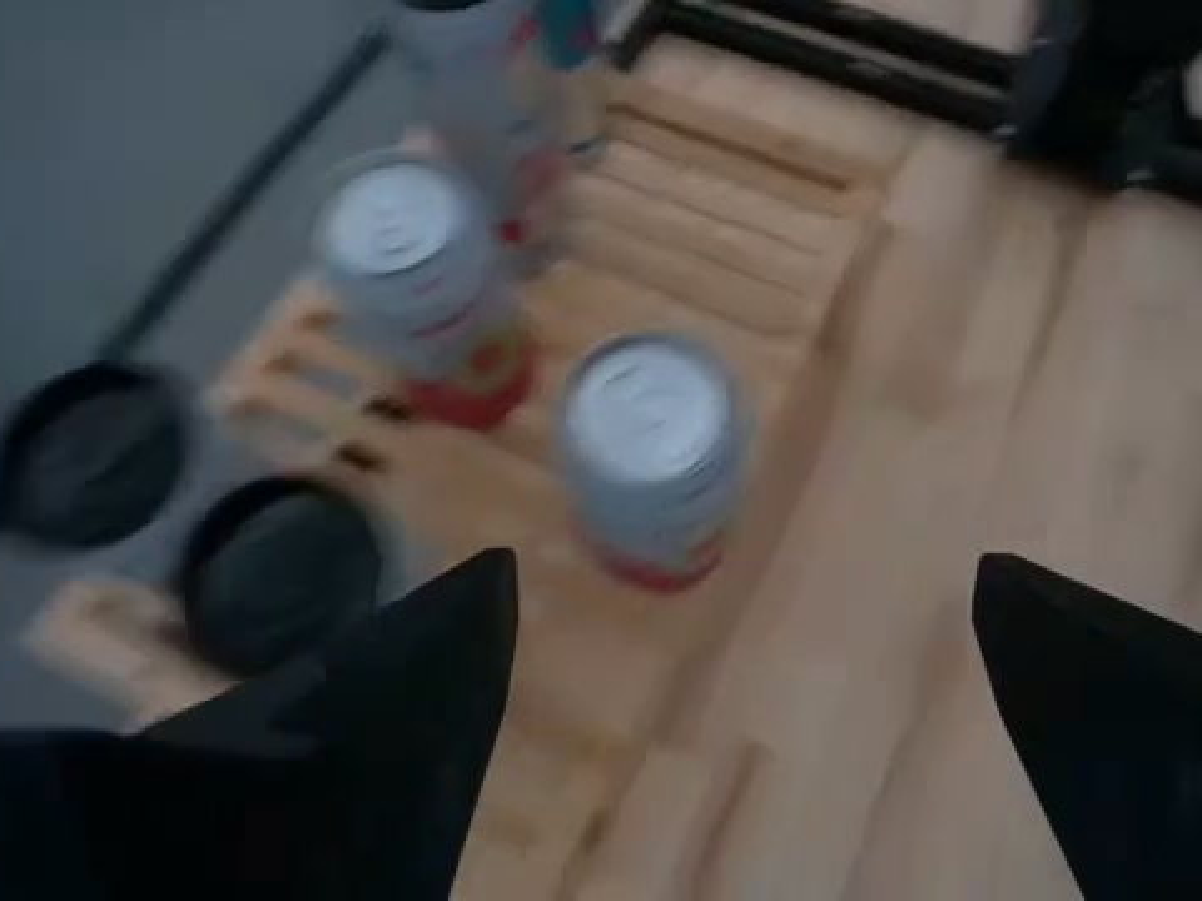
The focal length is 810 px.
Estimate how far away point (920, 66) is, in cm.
68.3
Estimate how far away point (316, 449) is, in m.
0.374
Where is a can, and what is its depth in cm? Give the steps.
Position in the image: (649, 424)
Endpoints: (564, 461), (744, 461)
Apparent size = 744 − 564 = 180 px
Physical size ≈ 5.6 cm
Distance = focal length × physical size / apparent size = 810 × 5.6 / 180 = 25.2 cm
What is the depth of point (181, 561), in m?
0.199
